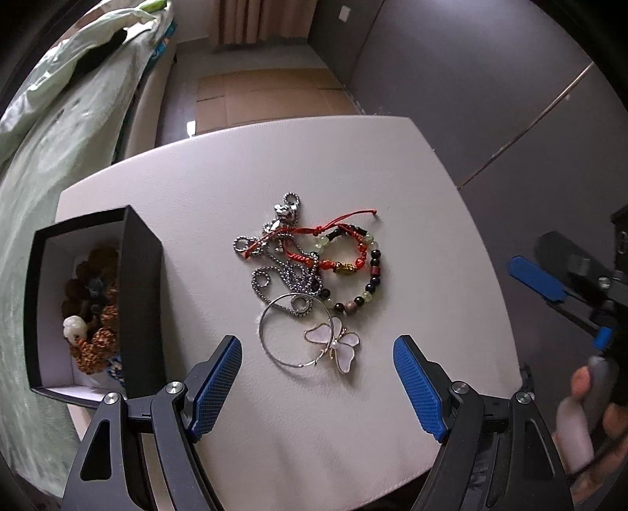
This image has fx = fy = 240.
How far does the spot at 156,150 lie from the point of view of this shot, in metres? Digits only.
0.176
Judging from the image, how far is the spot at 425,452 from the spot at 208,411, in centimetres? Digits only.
18.3
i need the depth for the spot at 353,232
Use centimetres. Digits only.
18.1
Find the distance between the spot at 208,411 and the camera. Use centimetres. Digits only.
6.9
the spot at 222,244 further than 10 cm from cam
yes
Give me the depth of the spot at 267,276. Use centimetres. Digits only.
16.8
